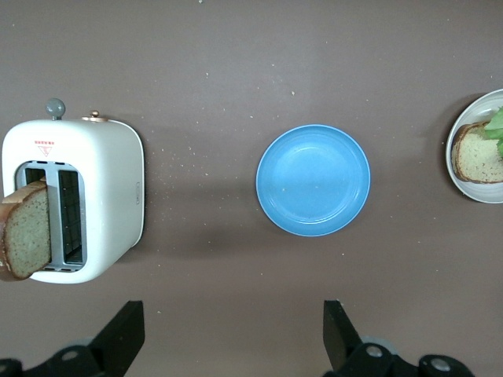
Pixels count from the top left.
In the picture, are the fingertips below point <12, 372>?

Nope.

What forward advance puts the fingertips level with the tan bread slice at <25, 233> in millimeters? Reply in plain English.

The tan bread slice at <25, 233> is 193 mm ahead.

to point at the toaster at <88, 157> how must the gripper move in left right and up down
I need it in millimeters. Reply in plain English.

Roughly 199 mm to the left and 86 mm up.

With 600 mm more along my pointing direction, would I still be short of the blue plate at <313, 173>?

Nope.

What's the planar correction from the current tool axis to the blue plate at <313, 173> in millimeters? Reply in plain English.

Translate 115 mm to the right and 62 mm up.

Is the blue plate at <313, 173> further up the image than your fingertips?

Yep.

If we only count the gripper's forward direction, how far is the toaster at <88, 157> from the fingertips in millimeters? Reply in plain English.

It's 225 mm.

